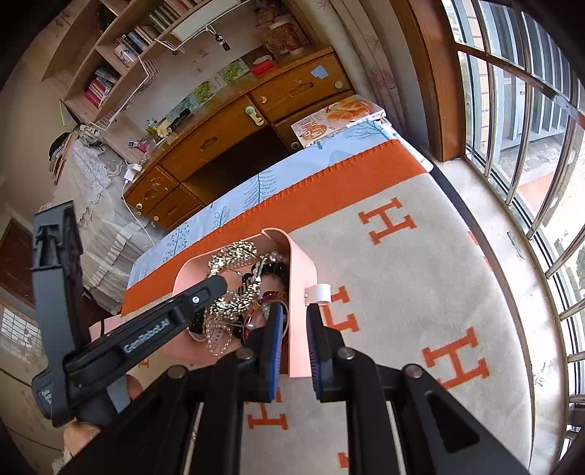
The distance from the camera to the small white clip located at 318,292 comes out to 17.4 centimeters.
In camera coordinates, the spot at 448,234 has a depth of 16.6 centimeters.
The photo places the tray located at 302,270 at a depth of 18.9 centimeters.
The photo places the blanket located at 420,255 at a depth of 17.3 centimeters.
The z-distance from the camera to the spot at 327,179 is 27.5 centimeters.
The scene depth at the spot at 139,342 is 8.4 centimeters.
